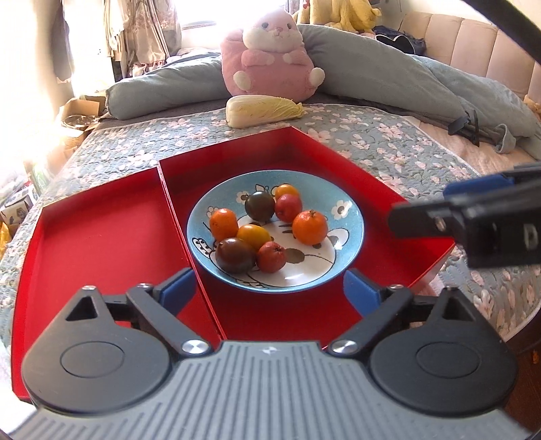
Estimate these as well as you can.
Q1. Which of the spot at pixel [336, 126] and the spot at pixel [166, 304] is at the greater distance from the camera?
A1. spot at pixel [336, 126]

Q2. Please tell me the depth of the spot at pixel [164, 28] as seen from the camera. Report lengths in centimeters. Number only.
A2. 171.4

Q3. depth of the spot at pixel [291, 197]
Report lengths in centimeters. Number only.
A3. 30.5

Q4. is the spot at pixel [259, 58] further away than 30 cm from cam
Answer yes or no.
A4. Yes.

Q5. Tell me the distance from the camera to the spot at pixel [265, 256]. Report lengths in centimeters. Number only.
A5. 24.6

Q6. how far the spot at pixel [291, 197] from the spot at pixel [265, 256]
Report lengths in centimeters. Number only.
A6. 9.0

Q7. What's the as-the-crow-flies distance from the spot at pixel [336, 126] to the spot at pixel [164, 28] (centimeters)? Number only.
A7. 218.5

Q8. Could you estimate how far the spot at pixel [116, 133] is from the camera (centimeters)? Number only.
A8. 64.1

